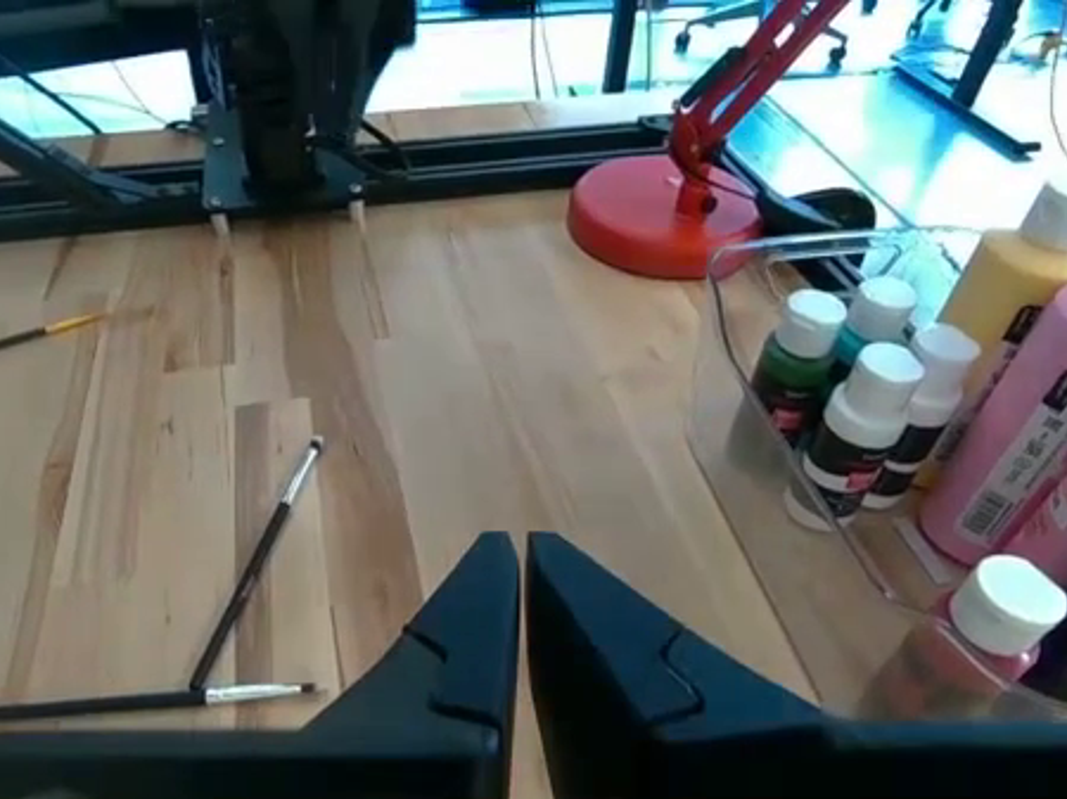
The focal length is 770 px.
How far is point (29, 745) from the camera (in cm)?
3.4
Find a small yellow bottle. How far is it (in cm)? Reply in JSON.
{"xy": [1044, 257], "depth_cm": 31.7}
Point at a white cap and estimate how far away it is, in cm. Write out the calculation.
Location: (1006, 605)
Opposite edges: (975, 643), (1038, 569)
Span in pixels = √((1038 - 975)² + (643 - 569)²) = 97 px
Physical span ≈ 3.2 cm
Depth = focal length × physical span / span in pixels = 770 × 3.2 / 97 = 25.4 cm
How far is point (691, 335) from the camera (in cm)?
50.9
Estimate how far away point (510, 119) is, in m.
0.730
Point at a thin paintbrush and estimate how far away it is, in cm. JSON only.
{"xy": [58, 328], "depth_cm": 50.7}
